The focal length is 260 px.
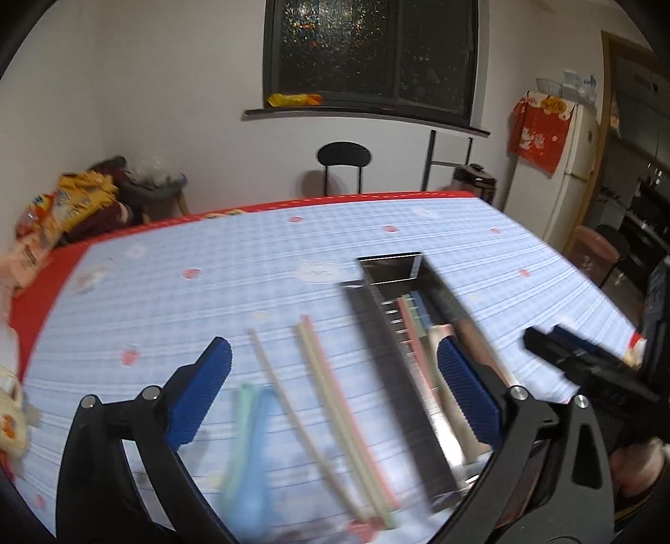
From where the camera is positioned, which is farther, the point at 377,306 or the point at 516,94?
the point at 516,94

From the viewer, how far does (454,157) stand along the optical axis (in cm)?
146.8

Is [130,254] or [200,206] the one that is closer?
[130,254]

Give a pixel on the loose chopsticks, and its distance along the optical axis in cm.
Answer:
[331, 402], 20.8 cm

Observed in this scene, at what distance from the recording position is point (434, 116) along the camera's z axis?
4.452ft

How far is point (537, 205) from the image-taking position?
137.2cm

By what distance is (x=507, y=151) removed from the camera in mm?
1560

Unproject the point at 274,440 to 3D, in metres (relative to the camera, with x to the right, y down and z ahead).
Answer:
(-0.051, 0.145, 0.178)

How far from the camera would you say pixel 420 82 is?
123.8 centimetres

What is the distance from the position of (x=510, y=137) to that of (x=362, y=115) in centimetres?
130.1

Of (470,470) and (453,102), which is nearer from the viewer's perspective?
(470,470)

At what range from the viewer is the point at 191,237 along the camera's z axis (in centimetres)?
43.4

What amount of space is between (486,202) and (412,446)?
1413mm

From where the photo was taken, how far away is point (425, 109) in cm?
134.9

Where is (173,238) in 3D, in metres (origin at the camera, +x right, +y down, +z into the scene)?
(-0.313, -0.058, 0.427)

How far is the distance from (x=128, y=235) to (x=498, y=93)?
2155 millimetres

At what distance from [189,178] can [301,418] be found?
1.227 metres

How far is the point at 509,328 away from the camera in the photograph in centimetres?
28.3

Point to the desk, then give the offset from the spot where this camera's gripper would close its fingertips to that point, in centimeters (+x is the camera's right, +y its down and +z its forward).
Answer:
(260, 260), offset (-11.4, -4.8, 25.2)
